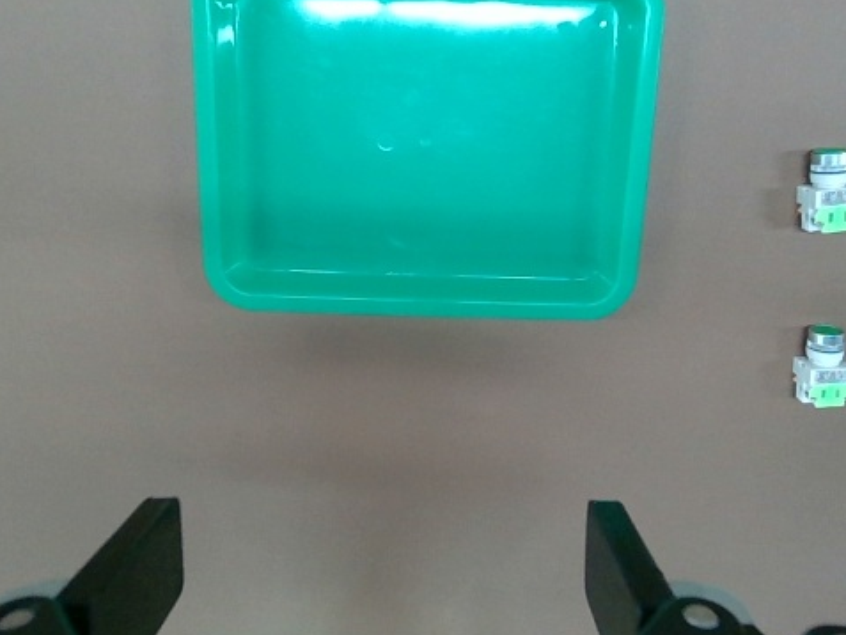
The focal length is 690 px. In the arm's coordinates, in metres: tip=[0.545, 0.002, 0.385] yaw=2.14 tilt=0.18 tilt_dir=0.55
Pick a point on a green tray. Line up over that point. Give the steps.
Green tray: pixel (426, 123)
Where the gripper would land: (416, 200)
Error right in the image ≈ 0.010 m
Error up in the image ≈ 0.060 m
Image right, in the arm's axes = (cos(yaw), sin(yaw)) = (cos(2.14), sin(2.14)) = (-0.539, 0.842)
Image up, in the arm's axes = (-sin(yaw), cos(yaw)) = (-0.842, -0.539)
Move = error right * image right + error up * image up = 0.010 * (-0.539, 0.842) + 0.060 * (-0.842, -0.539) = (-0.056, -0.024) m
Target = tip + move = (0.545, 0.002) + (-0.056, -0.024) = (0.489, -0.022) m
Distance to move = sqrt((-0.056)^2 + (-0.024)^2) = 0.061 m
Already lined up (within 0.02 m)? 0.061 >= 0.02, so no
